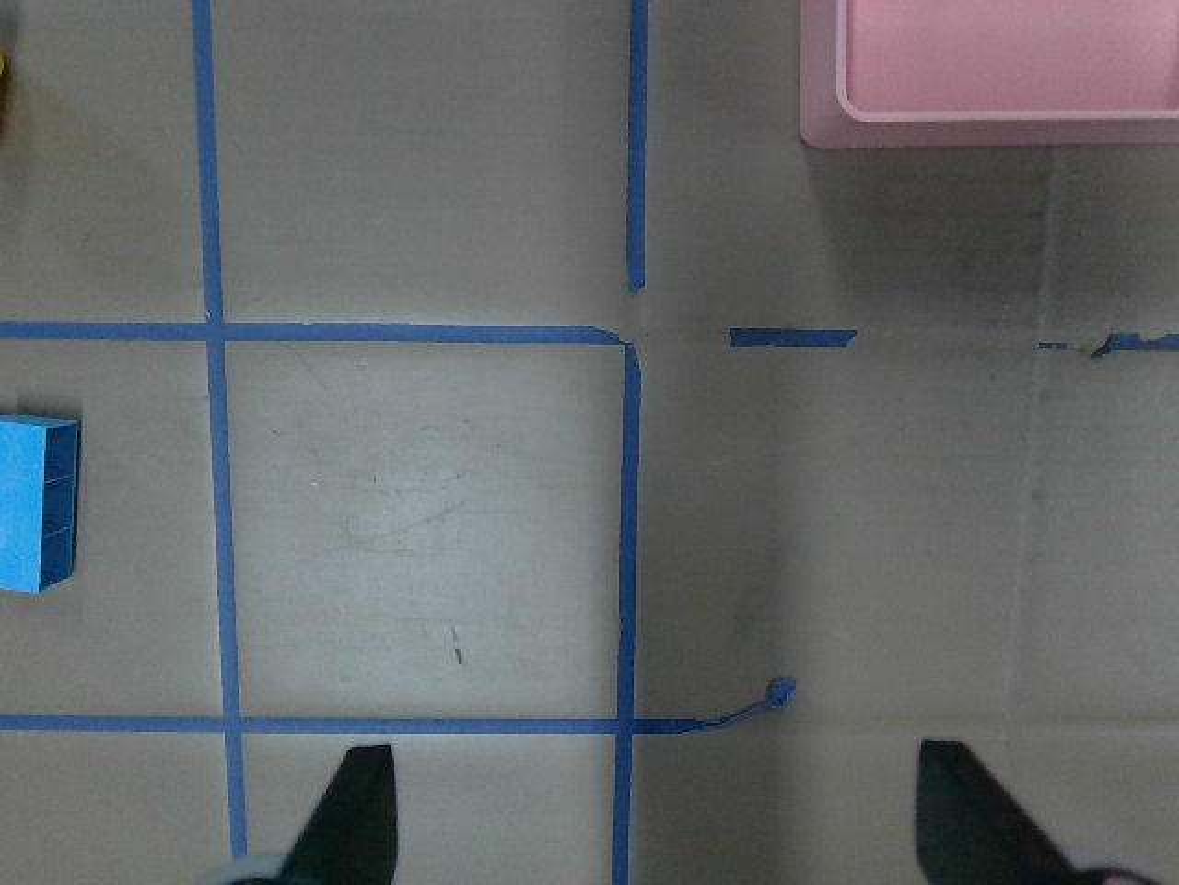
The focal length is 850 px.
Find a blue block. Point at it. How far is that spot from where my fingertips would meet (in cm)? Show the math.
Where the fingertips would meet: pixel (660, 752), depth ≈ 16.0 cm
Blue block: pixel (35, 502), depth ≈ 47.1 cm
Ahead = object depth - fingertip depth = 47.1 - 16.0 = 31.1 cm
Right of the fingertips ≈ -32.1 cm
Down from the fingertips ≈ -2.6 cm
Straight-line distance = sqrt(ahead^2 + right^2 + down^2) = sqrt(31.1^2 + (-32.1)^2 + (-2.6)^2) = 44.8 cm
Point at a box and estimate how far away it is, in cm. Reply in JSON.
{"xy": [993, 74], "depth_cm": 47.6}
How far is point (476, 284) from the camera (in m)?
0.490
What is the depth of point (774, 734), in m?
0.532
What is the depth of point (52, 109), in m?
0.473
